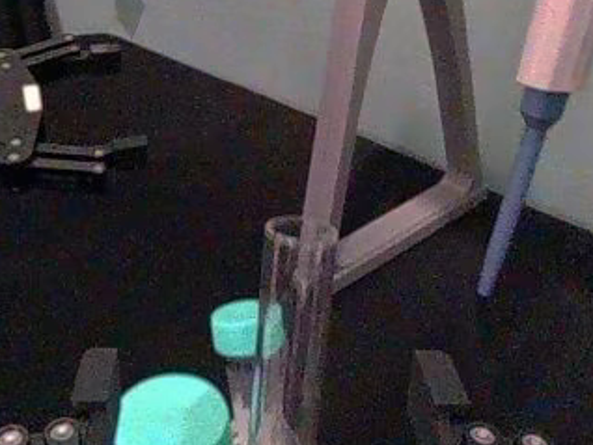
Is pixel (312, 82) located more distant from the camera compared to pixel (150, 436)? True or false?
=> True.
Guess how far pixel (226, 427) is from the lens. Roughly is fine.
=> ~21 centimeters.
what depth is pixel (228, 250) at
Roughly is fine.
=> ~48 centimeters.
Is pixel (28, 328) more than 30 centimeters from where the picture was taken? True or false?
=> True.
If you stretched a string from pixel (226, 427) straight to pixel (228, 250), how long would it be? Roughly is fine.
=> ~28 centimeters.
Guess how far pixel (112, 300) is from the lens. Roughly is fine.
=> ~44 centimeters.
